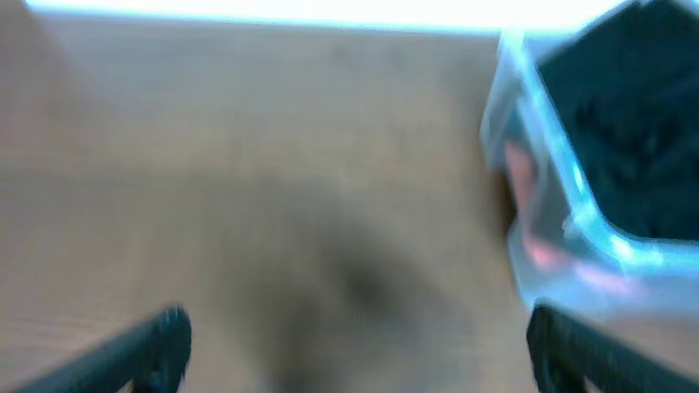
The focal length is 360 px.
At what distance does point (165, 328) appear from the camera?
0.083 metres

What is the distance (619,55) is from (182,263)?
433 mm

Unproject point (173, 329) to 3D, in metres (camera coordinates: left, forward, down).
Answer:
(0.044, 0.086, 0.032)

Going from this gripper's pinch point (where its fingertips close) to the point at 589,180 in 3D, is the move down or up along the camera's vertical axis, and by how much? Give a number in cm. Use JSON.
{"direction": "up", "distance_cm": 4.8}

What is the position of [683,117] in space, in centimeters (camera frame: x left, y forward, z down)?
(-25.8, 27.3, -6.2)

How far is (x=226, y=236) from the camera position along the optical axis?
33.4 cm

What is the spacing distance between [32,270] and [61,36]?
0.413 metres

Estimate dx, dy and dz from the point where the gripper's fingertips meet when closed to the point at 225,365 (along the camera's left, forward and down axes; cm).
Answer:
(9.4, 17.1, 9.3)

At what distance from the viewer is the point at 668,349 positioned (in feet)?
0.943

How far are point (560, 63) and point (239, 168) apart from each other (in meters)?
0.344

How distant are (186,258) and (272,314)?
0.320 ft

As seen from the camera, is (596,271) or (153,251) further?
(153,251)

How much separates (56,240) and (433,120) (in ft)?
1.371

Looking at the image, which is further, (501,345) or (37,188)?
(37,188)

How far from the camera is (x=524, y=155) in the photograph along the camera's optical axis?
0.332 m

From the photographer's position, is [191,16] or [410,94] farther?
[191,16]

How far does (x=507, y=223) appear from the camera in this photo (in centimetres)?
35.8

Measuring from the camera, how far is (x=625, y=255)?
0.190 m

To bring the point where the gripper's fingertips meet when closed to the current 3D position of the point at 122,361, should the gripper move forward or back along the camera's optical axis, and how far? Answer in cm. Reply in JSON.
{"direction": "back", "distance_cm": 2.7}

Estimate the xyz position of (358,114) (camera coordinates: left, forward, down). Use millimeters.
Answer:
(-9, 449, -105)

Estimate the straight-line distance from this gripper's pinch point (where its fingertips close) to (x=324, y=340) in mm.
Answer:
203

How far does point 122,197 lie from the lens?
0.355 metres

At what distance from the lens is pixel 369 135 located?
42.6 centimetres

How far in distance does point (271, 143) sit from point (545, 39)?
311 mm

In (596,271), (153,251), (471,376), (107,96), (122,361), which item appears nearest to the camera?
(122,361)

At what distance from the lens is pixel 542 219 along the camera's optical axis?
0.886 feet

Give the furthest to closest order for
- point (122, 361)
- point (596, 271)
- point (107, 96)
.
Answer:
1. point (107, 96)
2. point (596, 271)
3. point (122, 361)
